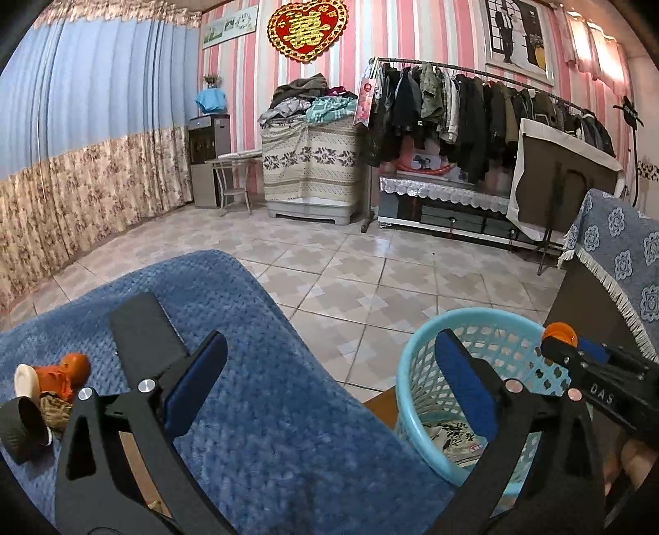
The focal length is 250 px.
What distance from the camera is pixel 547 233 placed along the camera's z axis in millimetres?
1327

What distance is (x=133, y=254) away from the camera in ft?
5.086

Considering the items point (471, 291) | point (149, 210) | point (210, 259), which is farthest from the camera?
point (149, 210)

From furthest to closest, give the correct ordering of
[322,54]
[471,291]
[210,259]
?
[322,54], [471,291], [210,259]

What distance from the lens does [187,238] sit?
1805mm

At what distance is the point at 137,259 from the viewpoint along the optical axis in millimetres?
1480

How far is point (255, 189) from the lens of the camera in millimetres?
2442

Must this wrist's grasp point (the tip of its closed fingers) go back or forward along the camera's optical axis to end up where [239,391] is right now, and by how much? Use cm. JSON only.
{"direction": "forward", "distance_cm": 6.7}

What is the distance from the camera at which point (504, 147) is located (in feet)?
4.401

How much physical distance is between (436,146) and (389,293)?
1447 millimetres

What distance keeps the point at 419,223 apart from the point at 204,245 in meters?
1.626

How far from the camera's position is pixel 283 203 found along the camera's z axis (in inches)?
81.79

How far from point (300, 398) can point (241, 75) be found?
9.803ft

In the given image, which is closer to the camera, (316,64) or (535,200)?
(535,200)

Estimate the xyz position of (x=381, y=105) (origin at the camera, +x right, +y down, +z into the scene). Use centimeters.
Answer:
(35.0, -105.6, 145.9)

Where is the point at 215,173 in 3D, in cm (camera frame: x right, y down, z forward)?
(-120.1, -93.1, 238.1)

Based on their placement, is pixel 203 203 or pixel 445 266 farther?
pixel 203 203

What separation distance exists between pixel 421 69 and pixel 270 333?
1.950 m

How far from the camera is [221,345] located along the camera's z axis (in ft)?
0.335

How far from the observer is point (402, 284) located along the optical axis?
128.0 cm

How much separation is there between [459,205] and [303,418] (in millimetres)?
1932

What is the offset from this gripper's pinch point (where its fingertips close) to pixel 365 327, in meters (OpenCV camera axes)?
(0.143, 0.229, 0.867)

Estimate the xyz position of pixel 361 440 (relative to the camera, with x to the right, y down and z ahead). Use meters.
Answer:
(0.025, 0.143, 0.167)

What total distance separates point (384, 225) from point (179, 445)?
202.3 centimetres

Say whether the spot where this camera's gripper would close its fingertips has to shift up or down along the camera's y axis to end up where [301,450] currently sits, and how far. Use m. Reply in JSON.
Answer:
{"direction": "down", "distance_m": 0.109}

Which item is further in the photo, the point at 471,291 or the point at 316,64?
the point at 316,64

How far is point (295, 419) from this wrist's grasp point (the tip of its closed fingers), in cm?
11.2
